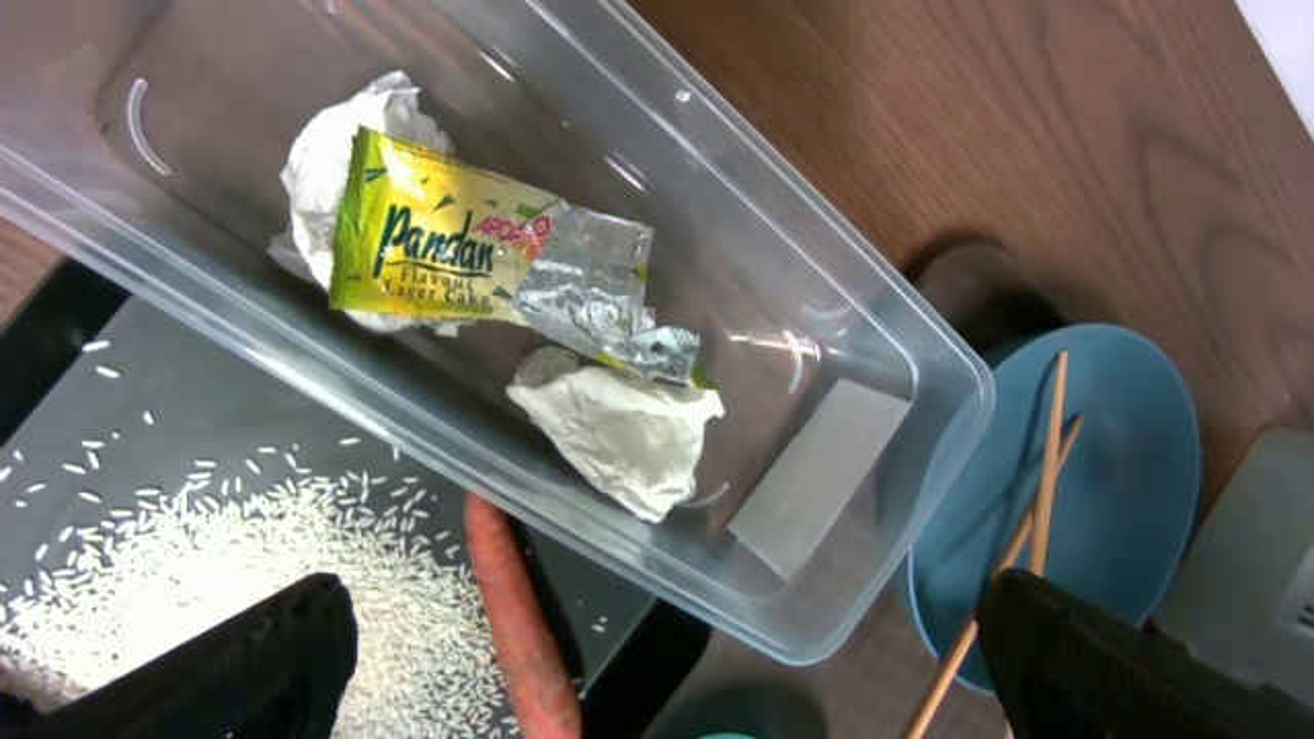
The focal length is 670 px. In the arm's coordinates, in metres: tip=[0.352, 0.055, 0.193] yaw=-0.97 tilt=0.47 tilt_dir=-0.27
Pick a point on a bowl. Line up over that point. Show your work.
Bowl: at (1130, 481)
Where the gripper would land: (489, 378)
Offset right in the picture ≈ 0.366 m
Offset up in the picture ≈ -0.076 m
Picture right, in the arm's axes = (cos(yaw), sin(yaw)) = (cos(-0.97), sin(-0.97)) = (0.565, -0.825)
Picture up, in the arm's axes = (-sin(yaw), cos(yaw)) = (0.825, 0.565)
Move = offset right × picture right + offset up × picture up = 0.366 × (0.565, -0.825) + (-0.076) × (0.825, 0.565) = (0.144, -0.345) m
Goal = tip + move = (0.352, 0.055) + (0.144, -0.345) = (0.496, -0.290) m
Distance to move = √(0.144² + (-0.345)²) = 0.374 m
Lined up before moving (within 0.02 m)? 0.374 ≥ 0.02, so no
